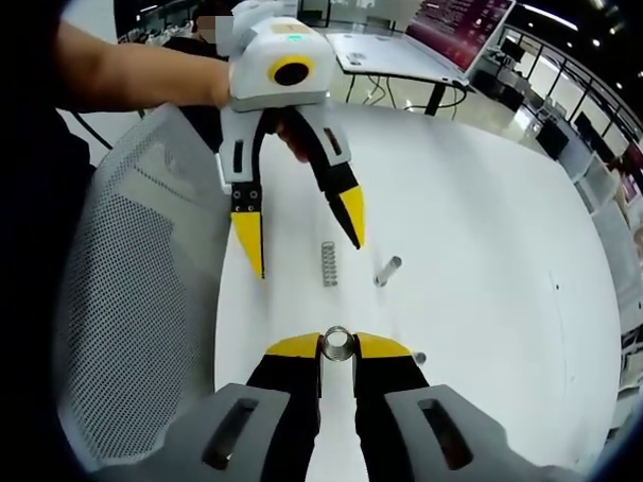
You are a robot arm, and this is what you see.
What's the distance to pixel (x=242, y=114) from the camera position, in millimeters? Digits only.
142
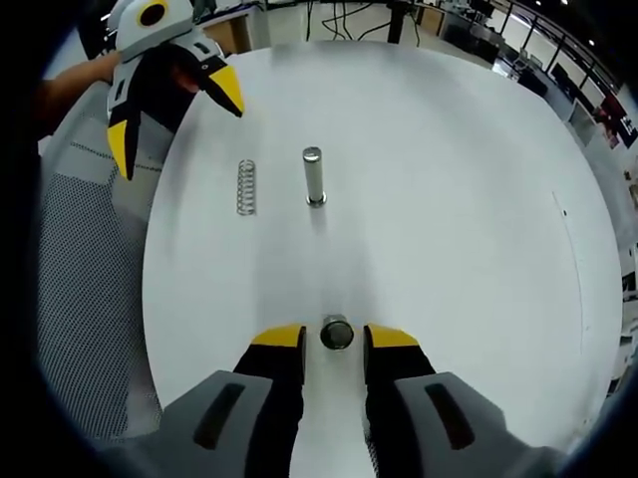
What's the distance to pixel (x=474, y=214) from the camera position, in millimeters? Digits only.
168
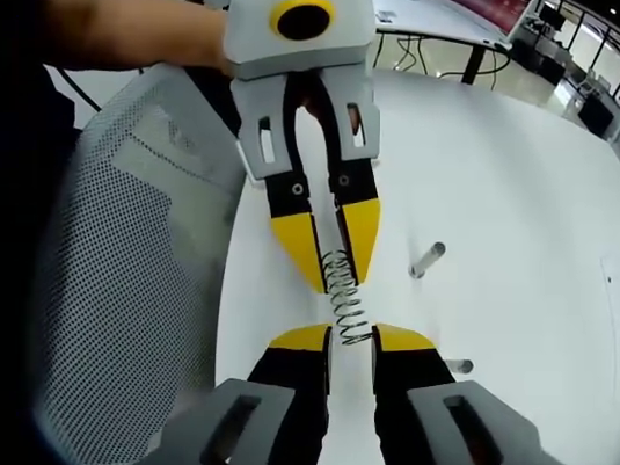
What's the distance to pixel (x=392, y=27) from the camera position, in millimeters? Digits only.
249
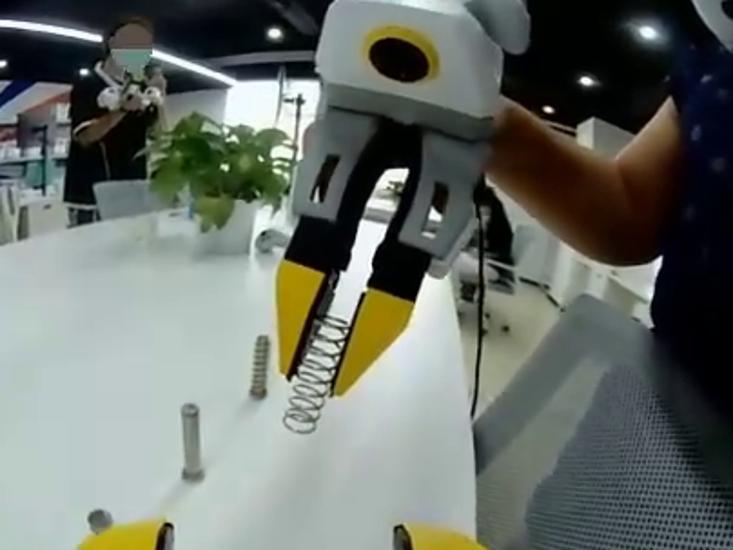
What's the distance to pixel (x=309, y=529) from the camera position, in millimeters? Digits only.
193
